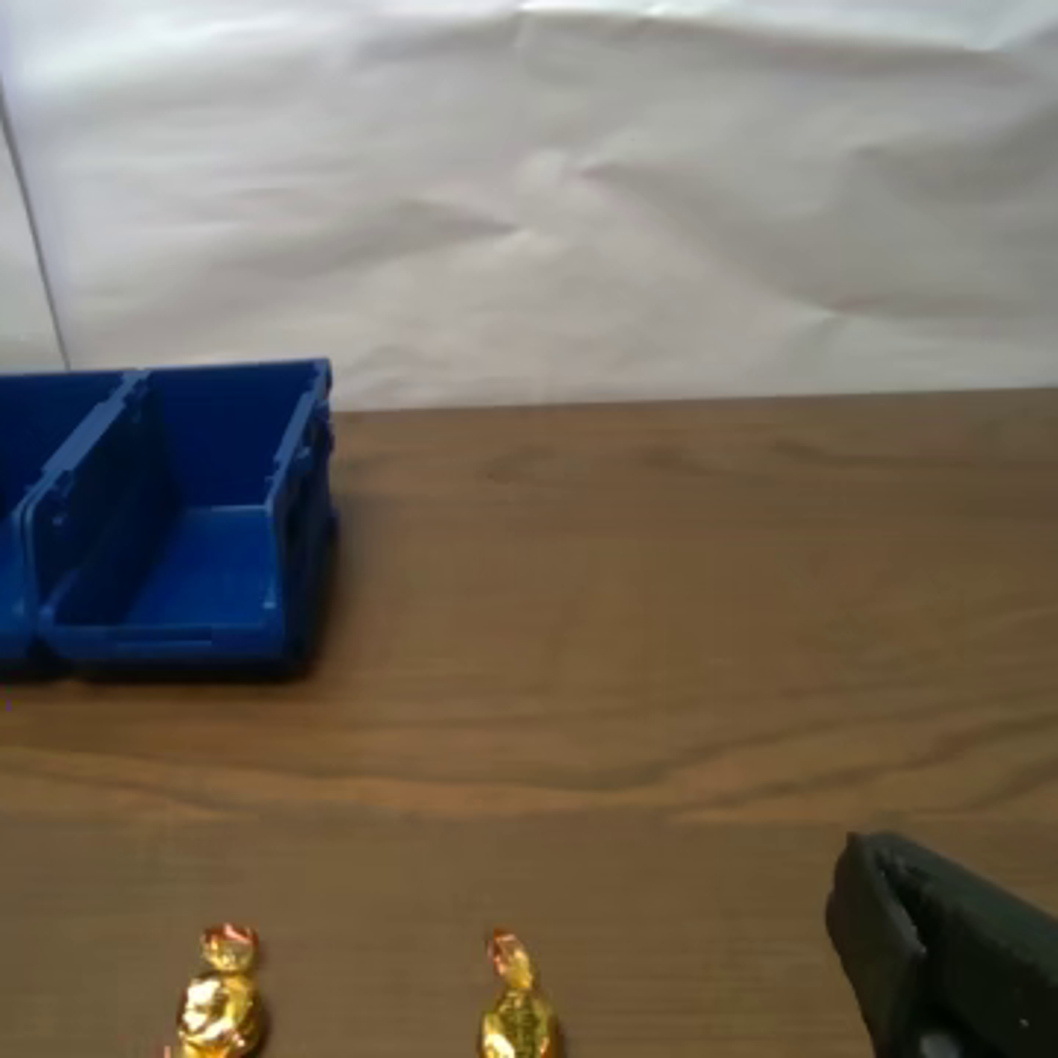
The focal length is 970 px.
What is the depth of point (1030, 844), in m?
0.29
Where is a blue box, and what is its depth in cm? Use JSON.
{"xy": [19, 518], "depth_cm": 35.5}
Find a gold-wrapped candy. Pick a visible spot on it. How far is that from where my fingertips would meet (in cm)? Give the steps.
Where the fingertips would meet: pixel (397, 834), depth ≈ 9.9 cm
Gold-wrapped candy: pixel (218, 1012), depth ≈ 24.8 cm
Forward = object depth − fingertip depth = 24.8 − 9.9 = 14.9 cm
Right of the fingertips ≈ -4.6 cm
Down from the fingertips ≈ 9.2 cm
Total distance = √(forward² + right² + down²) = √(14.9² + (-4.6)² + 9.2²) = 18.1 cm
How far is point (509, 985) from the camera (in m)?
0.25
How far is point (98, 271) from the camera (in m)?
0.57
